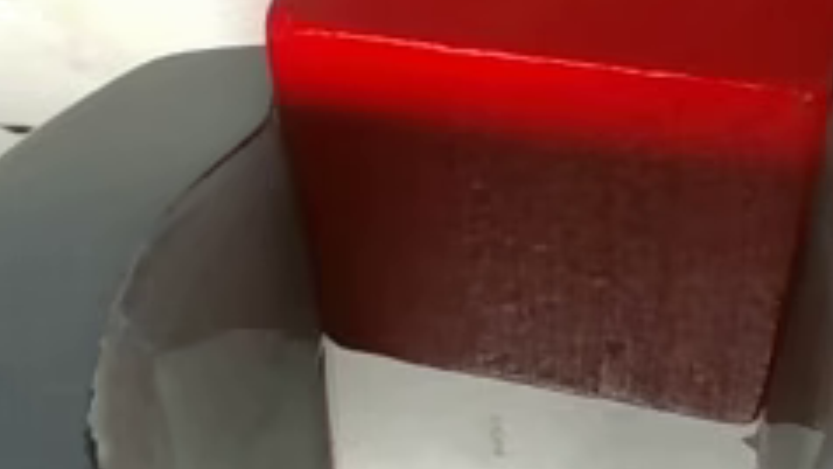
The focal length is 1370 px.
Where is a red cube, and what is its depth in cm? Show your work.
Position in the image: (558, 12)
Endpoints: (271, 7), (827, 99)
Span in the image = √((827 − 271)² + (99 − 7)²) = 564 px
True span ≈ 3.9 cm
Distance from the camera = focal length × true span / span in the image = 1370 × 3.9 / 564 = 9.5 cm
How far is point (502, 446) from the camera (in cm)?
23.5
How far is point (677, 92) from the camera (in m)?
0.092
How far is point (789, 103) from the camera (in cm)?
9.0
